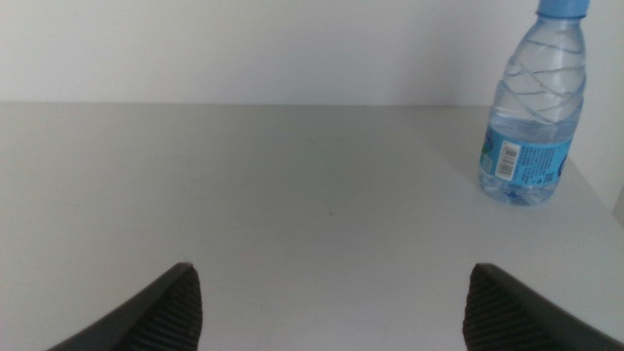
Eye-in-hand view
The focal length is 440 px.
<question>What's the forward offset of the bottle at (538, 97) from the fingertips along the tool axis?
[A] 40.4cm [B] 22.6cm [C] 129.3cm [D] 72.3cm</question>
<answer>B</answer>
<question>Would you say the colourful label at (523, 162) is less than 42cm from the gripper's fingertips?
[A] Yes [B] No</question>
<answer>A</answer>
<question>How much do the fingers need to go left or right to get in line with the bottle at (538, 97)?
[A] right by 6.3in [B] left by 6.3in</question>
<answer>A</answer>
